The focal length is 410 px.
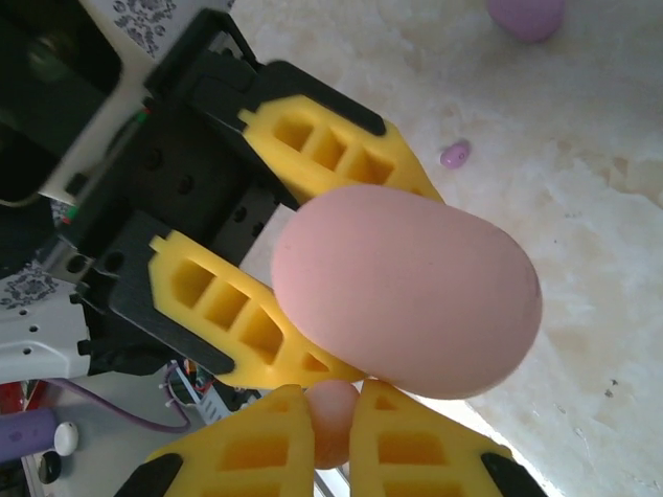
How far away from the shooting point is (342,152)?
0.392 ft

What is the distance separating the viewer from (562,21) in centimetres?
29.7

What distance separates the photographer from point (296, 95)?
114mm

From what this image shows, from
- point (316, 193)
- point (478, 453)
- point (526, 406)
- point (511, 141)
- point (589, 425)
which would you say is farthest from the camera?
point (511, 141)

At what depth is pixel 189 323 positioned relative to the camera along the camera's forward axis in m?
0.104

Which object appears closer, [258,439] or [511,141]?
[258,439]

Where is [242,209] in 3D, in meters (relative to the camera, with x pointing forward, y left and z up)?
(0.160, 0.035, 0.015)

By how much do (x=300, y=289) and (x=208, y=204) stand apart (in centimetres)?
7.0

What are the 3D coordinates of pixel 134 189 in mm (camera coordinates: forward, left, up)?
(120, 58, 17)

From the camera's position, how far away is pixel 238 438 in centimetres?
6.9

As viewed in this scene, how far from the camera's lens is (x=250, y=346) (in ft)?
0.339

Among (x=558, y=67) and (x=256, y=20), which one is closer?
(x=558, y=67)

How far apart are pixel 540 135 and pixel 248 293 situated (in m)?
0.278

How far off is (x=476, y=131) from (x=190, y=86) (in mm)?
264

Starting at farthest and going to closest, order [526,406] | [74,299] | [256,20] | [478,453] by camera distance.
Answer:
[256,20] > [74,299] > [526,406] > [478,453]

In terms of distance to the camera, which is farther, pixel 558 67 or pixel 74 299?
pixel 74 299

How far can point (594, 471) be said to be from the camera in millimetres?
257

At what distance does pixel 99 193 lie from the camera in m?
0.115

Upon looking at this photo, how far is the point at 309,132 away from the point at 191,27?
54 mm

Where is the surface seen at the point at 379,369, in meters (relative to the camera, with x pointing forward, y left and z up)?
(0.089, -0.010, -0.026)

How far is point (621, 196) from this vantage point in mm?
266

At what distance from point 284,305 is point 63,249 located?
74 millimetres
